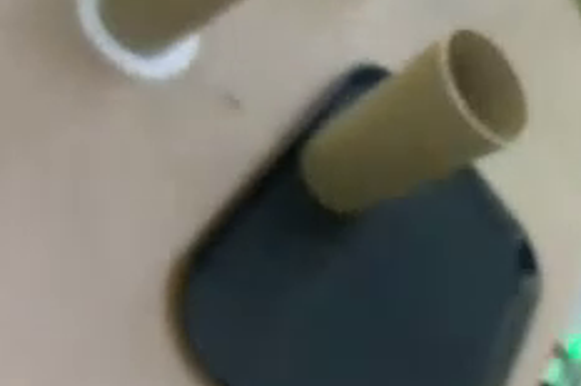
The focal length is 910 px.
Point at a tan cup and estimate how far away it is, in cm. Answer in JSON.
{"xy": [452, 110], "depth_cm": 55.4}
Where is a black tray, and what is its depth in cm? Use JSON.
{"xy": [365, 334], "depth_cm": 63.8}
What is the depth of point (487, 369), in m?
0.70
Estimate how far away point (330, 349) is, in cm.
61.0
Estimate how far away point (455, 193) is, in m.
0.77
